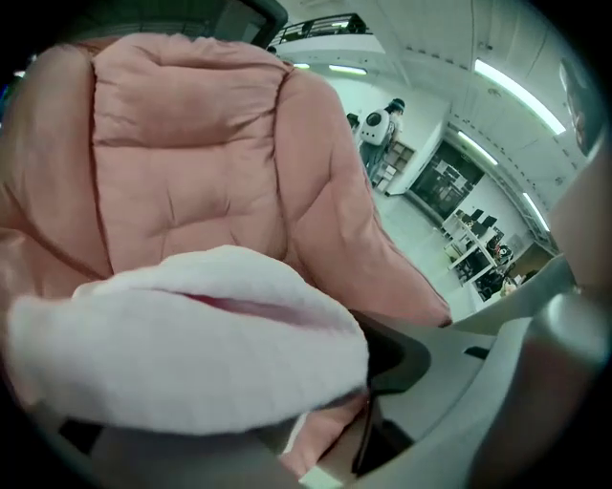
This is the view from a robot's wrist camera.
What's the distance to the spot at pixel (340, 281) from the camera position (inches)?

10.7 in.

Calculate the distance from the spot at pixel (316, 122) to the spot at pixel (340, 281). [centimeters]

33.6 cm.

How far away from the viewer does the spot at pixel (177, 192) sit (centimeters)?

18.7 cm.

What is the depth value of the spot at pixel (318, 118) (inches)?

10.0 in.

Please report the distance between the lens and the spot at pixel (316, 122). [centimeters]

25.6 cm.

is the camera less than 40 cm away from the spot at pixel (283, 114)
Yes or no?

Yes.

